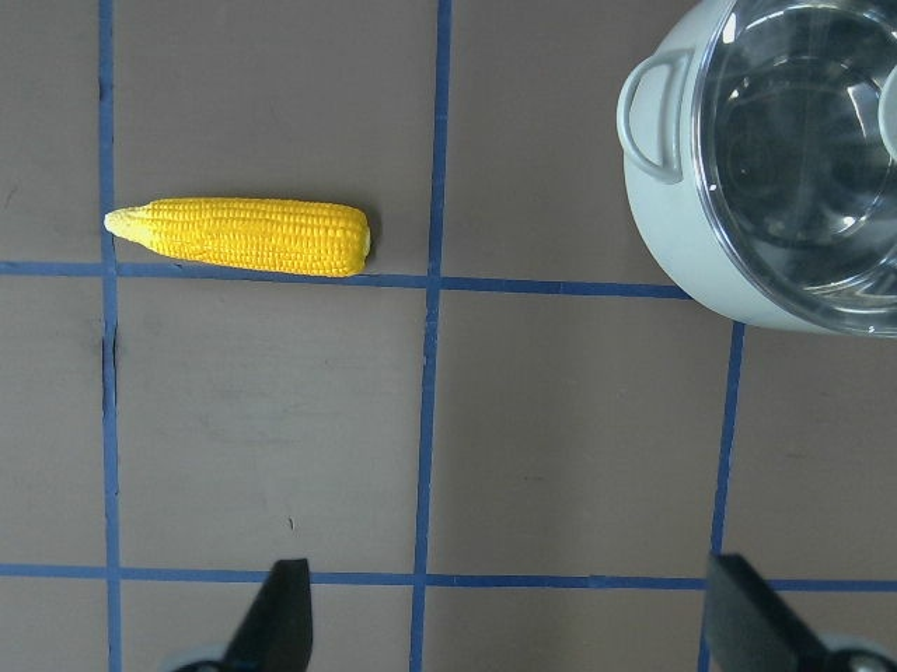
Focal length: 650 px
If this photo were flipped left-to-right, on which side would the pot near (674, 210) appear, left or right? left
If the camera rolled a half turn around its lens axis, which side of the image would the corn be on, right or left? right
